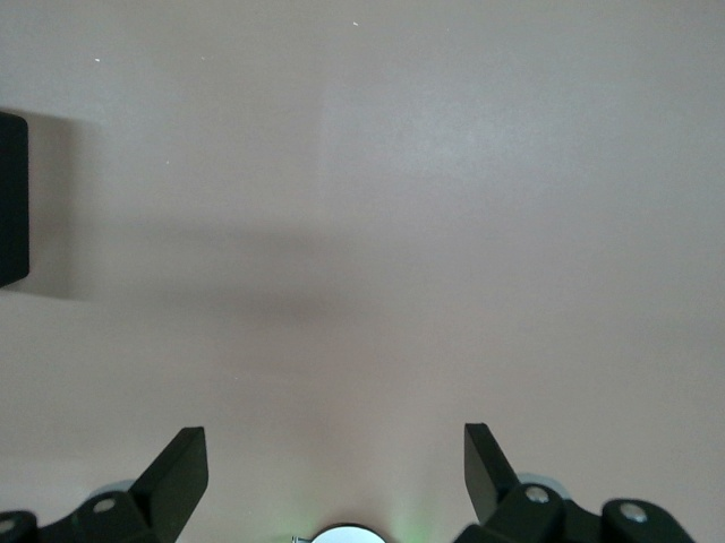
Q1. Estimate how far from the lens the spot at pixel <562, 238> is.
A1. About 59.6 cm

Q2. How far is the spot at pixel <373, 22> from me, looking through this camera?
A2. About 54.4 cm

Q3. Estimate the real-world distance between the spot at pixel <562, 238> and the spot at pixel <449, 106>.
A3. About 23.4 cm

